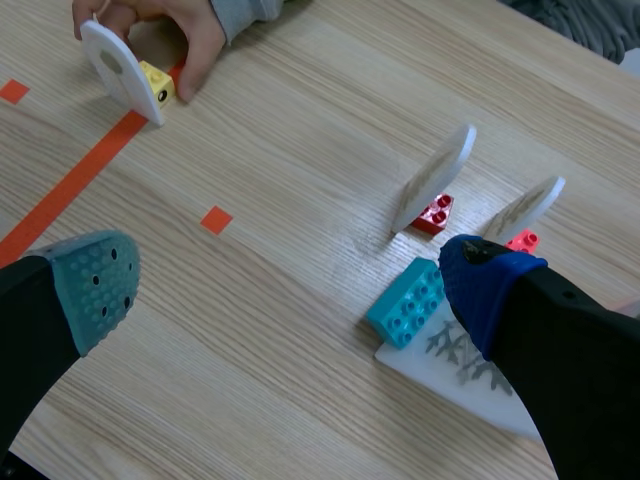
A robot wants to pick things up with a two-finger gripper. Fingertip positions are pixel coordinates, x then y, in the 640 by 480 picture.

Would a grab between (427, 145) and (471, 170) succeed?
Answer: Yes

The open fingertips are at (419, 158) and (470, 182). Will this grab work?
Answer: Yes

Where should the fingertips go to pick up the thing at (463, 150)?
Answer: [[425, 159], [467, 176]]

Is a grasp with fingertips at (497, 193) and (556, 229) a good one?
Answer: Yes

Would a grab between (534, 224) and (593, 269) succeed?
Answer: No

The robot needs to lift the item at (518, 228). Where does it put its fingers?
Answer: [[512, 197], [544, 220]]

